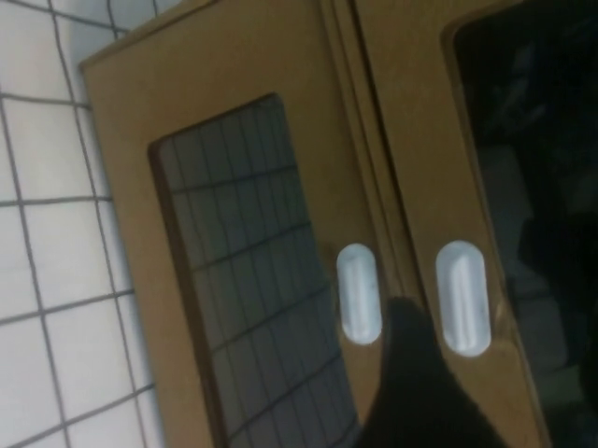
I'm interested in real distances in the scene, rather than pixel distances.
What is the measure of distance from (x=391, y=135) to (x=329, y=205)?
3.7cm

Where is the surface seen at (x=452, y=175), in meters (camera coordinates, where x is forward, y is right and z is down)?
(0.198, 0.056, -0.019)

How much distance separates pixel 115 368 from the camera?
0.272 metres

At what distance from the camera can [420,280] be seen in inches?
8.18

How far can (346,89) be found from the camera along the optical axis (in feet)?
0.704

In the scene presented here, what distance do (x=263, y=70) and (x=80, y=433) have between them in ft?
0.575

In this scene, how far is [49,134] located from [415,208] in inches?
7.08

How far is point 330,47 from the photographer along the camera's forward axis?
0.217m

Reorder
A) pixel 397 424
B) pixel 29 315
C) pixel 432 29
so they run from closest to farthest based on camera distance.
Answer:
pixel 397 424 → pixel 432 29 → pixel 29 315

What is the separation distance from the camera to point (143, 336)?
11.35 inches

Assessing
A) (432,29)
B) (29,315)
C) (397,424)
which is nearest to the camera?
(397,424)

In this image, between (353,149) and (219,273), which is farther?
(219,273)

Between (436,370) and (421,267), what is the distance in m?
0.124

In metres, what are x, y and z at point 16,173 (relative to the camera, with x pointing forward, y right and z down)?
(0.255, -0.123, -0.026)

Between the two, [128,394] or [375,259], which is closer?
[375,259]

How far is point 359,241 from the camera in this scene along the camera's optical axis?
0.218m

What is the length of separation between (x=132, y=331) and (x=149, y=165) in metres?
0.084

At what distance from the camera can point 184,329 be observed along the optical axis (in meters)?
0.263

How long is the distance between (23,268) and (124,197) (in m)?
0.054

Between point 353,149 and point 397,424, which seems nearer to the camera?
point 397,424

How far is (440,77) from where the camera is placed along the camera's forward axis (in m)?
0.198

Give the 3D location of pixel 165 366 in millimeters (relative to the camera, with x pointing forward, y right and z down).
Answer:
(270, -60, 65)

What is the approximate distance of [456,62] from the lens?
198 mm
